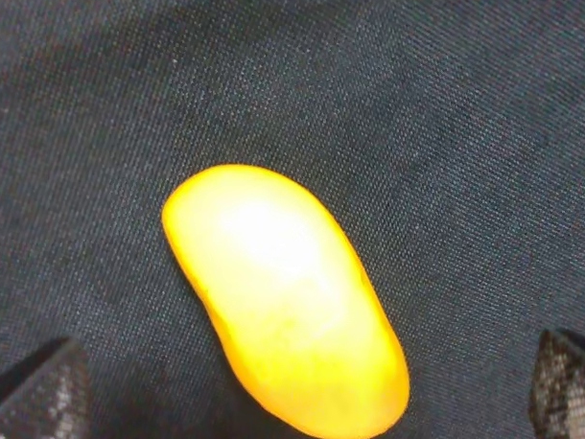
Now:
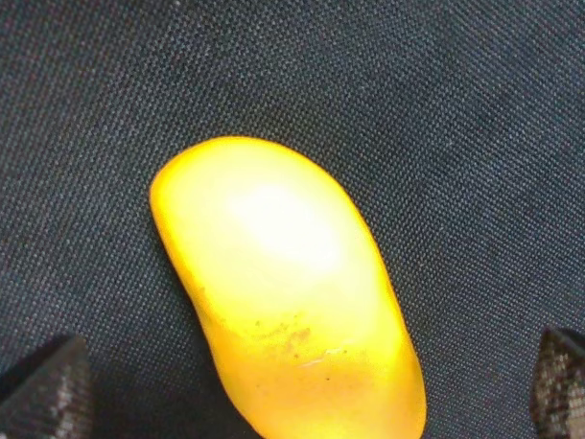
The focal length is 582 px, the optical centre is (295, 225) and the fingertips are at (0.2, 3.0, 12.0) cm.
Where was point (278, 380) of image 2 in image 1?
[273, 362]
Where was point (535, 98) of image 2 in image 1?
[490, 108]
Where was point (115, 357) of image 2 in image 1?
[147, 354]
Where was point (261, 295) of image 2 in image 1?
[253, 293]
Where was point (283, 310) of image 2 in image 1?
[271, 303]
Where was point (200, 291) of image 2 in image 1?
[205, 293]
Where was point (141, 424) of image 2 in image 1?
[174, 411]
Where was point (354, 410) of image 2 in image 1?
[339, 385]
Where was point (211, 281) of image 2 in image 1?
[212, 283]
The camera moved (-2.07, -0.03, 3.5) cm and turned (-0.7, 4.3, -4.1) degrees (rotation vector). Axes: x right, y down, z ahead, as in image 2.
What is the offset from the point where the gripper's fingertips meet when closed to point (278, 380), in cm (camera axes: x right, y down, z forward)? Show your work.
Match in image 1: (273, 362)
Lens distortion: small
With the camera's turn undone = (273, 362) rotated by (0.7, -4.3, 4.1) degrees = (220, 352)
Disparity in x = 220 - 278 = -58 px
Pixels from centre = 220 - 295 = -75 px
Depth = (focal length * move right - pixels from centre * move ahead) / disparity = (582 * (-2.07) - (-75) * 3.5) / (-58) = (-1204.74 - (-262.5)) / (-58) = -942.24 / (-58) = 16.2 cm
Right of the camera = (x - centre x) * depth / focal length = (278 - 295) * 16.2 / 582 = -0.5 cm
Down from the camera = (y - centre y) * depth / focal length = (380 - 225) * 16.2 / 582 = 4.3 cm
From the fingertips = (right, down, depth) - fingertips = (-0.5, 4.3, 16.2) - (0.2, 3.0, 12.0) = (-0.7, 1.3, 4.2) cm
Between the fingers? no
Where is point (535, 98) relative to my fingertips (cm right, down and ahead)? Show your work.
Match in image 1: (490, 108)
Lens distortion: small
With the camera's turn undone = (490, 108) rotated by (0.7, -4.3, 4.1) degrees = (451, 116)
Disparity in x = 451 - 535 = -84 px
Pixels from centre = 451 - 295 = 156 px
Depth = (focal length * move right - pixels from centre * move ahead) / disparity = (582 * (-2.07) - 156 * 3.5) / (-84) = (-1204.74 - 546) / (-84) = -1750.74 / (-84) = 20.8 cm
Right of the camera = (x - centre x) * depth / focal length = (535 - 295) * 20.8 / 582 = 8.6 cm
Down from the camera = (y - centre y) * depth / focal length = (98 - 225) * 20.8 / 582 = -4.5 cm
From the fingertips = (right, down, depth) - fingertips = (8.6, -4.5, 20.8) - (0.2, 3.0, 12.0) = (8.4, -7.5, 8.8) cm
Between the fingers? no
